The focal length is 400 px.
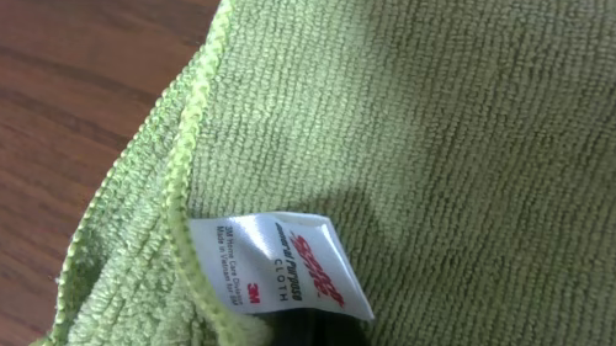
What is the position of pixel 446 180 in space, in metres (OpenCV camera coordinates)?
(0.036, 0.002, 0.102)

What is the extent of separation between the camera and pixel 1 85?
13.0 cm

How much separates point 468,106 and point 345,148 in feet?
0.113

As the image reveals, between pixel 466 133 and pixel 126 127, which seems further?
pixel 126 127

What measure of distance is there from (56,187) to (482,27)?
0.428 ft

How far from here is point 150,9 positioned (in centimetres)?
13.3

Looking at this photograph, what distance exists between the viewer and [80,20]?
0.134 metres

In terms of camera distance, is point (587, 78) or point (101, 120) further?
point (101, 120)

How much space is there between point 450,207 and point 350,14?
5.9cm

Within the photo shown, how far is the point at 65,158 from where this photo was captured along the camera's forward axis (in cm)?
12.3

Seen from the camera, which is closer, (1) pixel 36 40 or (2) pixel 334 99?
(2) pixel 334 99

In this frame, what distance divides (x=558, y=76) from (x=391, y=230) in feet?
0.197

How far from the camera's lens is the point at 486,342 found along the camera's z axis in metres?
0.092

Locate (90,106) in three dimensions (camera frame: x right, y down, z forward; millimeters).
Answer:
(-68, -21, 126)

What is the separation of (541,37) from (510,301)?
6.9 cm

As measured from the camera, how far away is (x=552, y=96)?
0.102 m

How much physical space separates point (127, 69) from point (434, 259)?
0.356 ft

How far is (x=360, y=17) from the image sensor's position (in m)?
0.111

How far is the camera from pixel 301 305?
0.087 m

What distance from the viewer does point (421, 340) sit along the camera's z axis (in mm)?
93

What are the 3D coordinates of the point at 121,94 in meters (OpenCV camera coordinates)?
(-0.058, -0.025, 0.127)
